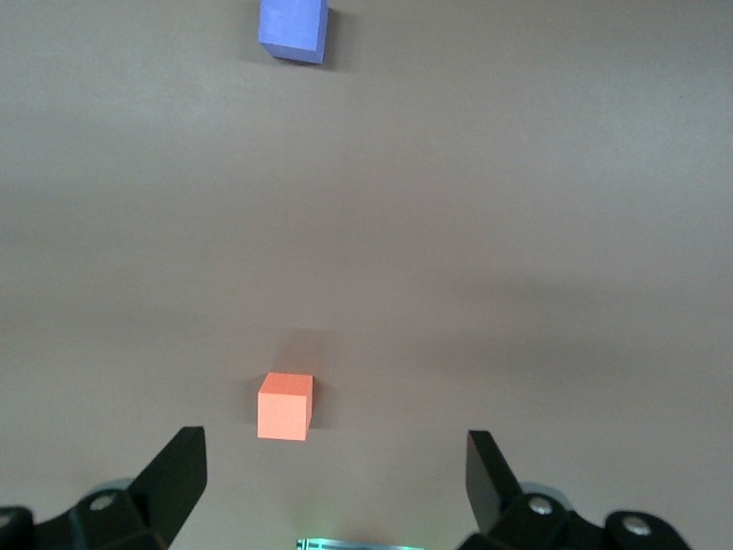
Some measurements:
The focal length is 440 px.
Compared with the surface at [176, 496], is the surface at [404, 394] farther from the camera?
yes

How far is the surface at [176, 219] from the surface at [404, 394]?
Just about 37.6 centimeters.

Based on this photo, what's the distance between the surface at [17, 351] and the surface at [401, 181]?
Approximately 56.0 centimeters.

How far do you reckon the surface at [176, 496] is from the surface at [94, 409]?
Straight line: 60.0 centimeters.

how far away is the surface at [85, 371] from the camera in this shot
60.1 centimeters or so.

How far away from the viewer does the surface at [17, 351] sit?
59.3 centimeters from the camera.

Distance of the surface at [176, 219] from the lens?
Somewhere near 55.0 centimeters.

Depth of the surface at [94, 409] from the viewer?
The camera is 61.5 centimeters from the surface at [94, 409].

